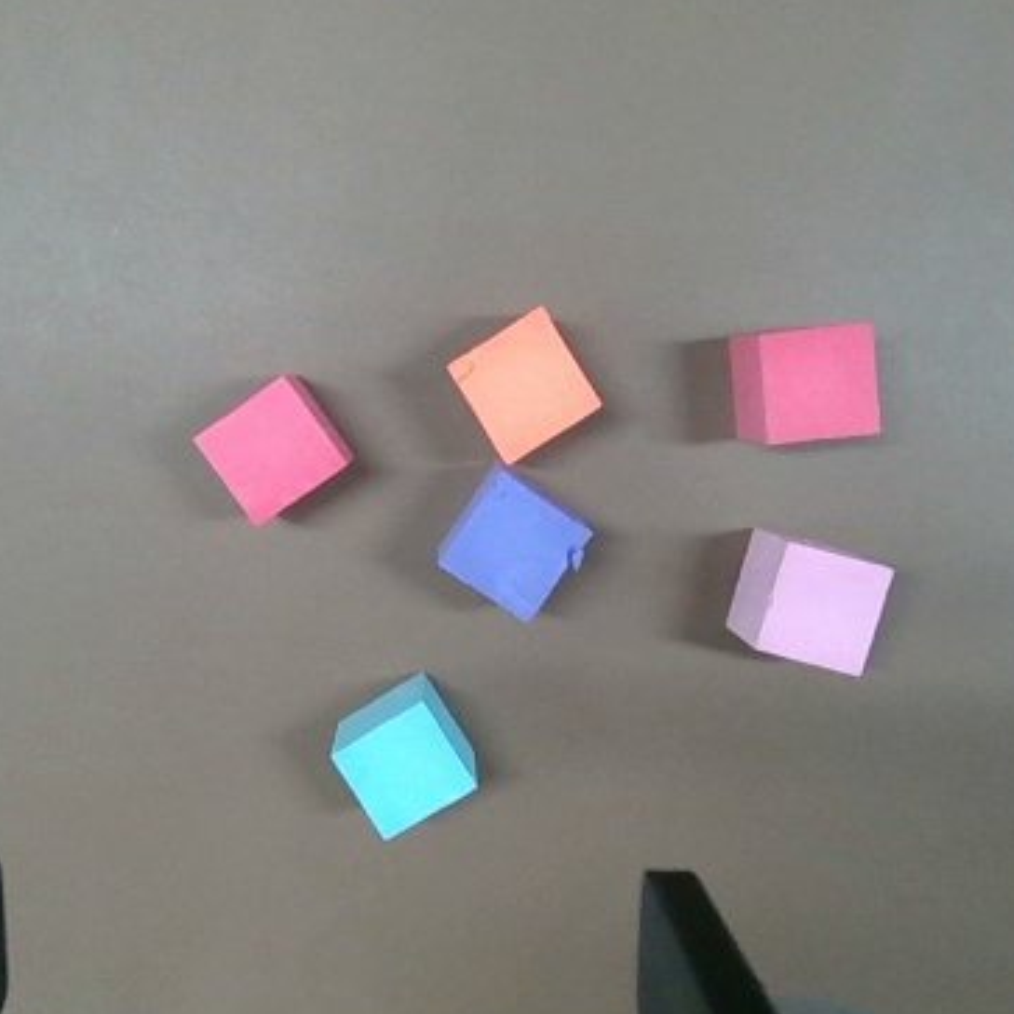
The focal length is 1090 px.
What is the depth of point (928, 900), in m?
0.661
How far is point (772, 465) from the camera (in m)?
0.634
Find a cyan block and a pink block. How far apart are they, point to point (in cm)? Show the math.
Cyan block: pixel (403, 755), depth ≈ 60.0 cm
Pink block: pixel (275, 448), depth ≈ 58.1 cm
Gap across the image ≈ 18.2 cm
Depth gap = 60.0 - 58.1 = 1.9 cm
Straight-line distance = √(gap across the image² + depth gap²) = √(18.2² + 1.9²) = 18.3 cm
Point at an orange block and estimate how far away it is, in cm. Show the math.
Pixel: (523, 381)
Edge pixels: (495, 337), (555, 434)
Span in the image = √((555 - 495)² + (434 - 337)²) = 114 px
Physical span ≈ 6.0 cm
Depth = focal length × physical span / span in the image = 1090 × 6.0 / 114 = 57.4 cm
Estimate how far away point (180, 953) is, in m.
0.681
